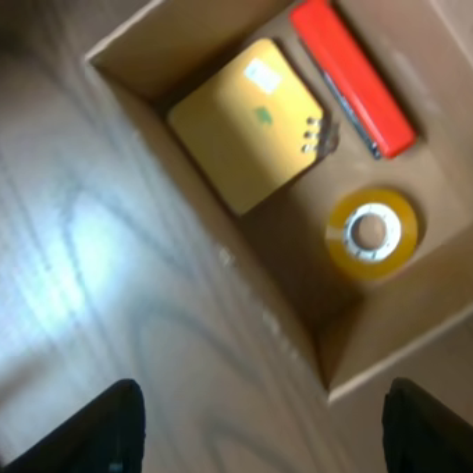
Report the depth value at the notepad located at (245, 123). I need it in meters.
Approximately 0.279 m.
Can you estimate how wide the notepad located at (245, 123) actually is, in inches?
Approximately 3.2 in.
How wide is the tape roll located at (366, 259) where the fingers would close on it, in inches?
Approximately 2.2 in.
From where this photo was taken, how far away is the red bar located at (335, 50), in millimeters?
Approximately 250 mm.
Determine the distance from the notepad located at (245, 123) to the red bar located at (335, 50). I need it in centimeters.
Approximately 6.7 cm.
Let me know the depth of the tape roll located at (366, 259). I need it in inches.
Approximately 11.0 in.
